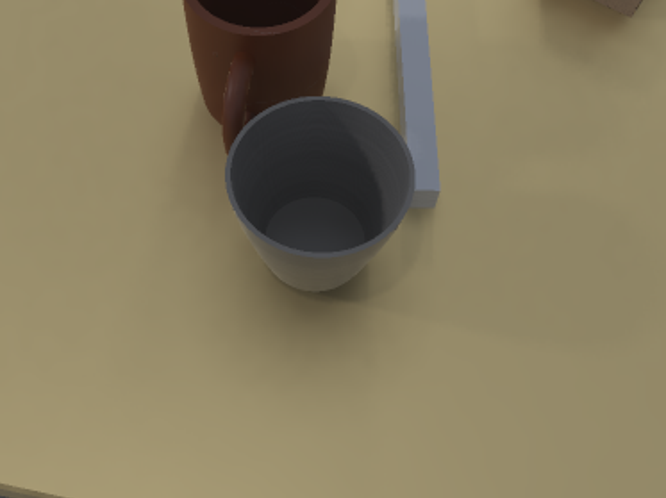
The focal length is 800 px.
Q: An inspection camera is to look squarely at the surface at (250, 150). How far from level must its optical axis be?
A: 10°
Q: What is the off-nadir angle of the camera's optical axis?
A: 27°
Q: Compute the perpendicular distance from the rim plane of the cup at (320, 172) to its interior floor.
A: 2.3 inches
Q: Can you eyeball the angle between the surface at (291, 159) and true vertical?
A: 13°
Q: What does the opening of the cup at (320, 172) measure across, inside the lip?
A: 2.9 inches
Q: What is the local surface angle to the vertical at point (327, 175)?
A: 15°
